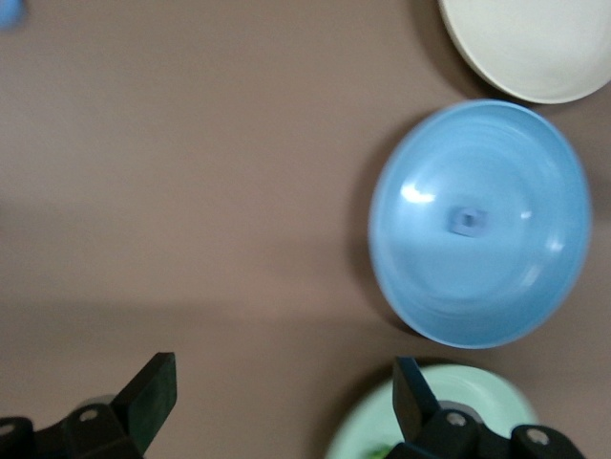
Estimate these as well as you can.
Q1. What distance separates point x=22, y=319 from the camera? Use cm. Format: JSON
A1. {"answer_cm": 25}

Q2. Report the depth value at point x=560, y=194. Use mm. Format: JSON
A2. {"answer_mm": 316}

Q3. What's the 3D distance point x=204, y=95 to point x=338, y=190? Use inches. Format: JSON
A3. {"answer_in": 5}

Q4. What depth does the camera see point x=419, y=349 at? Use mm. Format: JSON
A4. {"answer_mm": 324}

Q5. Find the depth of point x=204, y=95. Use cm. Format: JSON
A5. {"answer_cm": 26}

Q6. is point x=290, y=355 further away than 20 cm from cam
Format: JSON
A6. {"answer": true}

